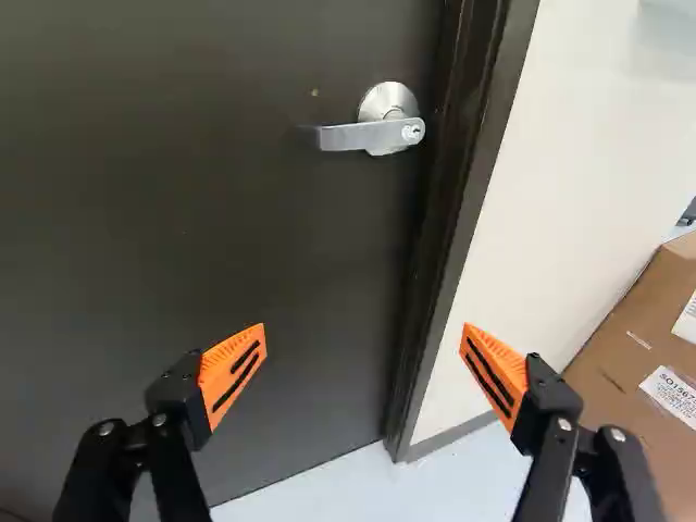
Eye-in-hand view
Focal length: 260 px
the surface at 346,57 distance to camera:
28.2 centimeters
the surface at 269,247 distance from lens:
36.3 centimeters
line length the wall at 564,196 to the shut door at 196,218:
53.7 centimeters
the shut door at 196,218 distance from lens:
31.2 centimeters
the surface at 294,393 z distance from camera:
54.1 centimeters
camera range to the wall at 564,196:
40.8 centimeters
